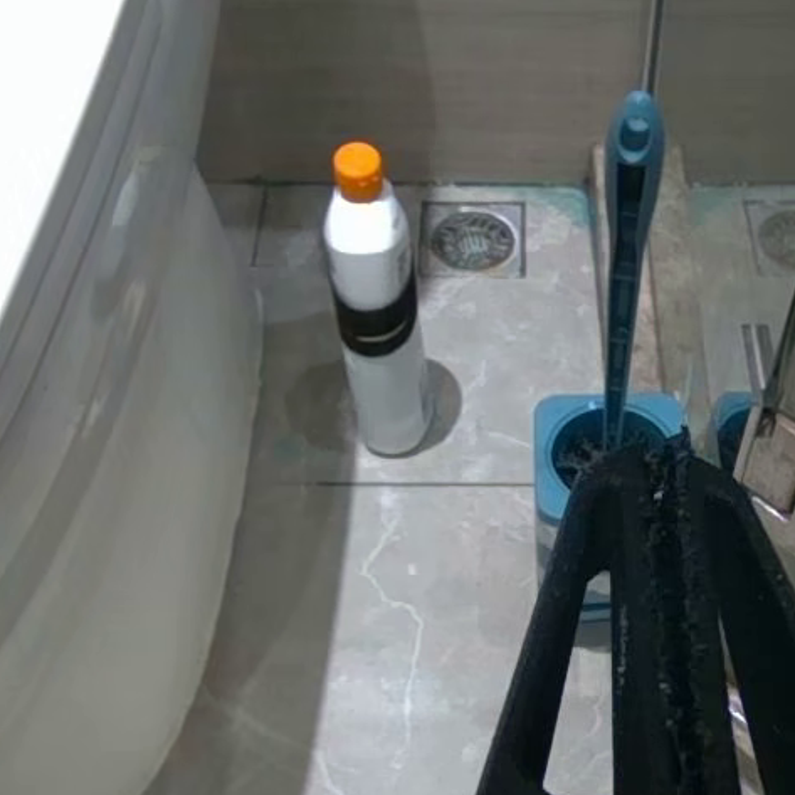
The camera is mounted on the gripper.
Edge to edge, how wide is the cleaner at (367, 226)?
52 mm
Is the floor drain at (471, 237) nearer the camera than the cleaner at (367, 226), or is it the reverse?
the cleaner
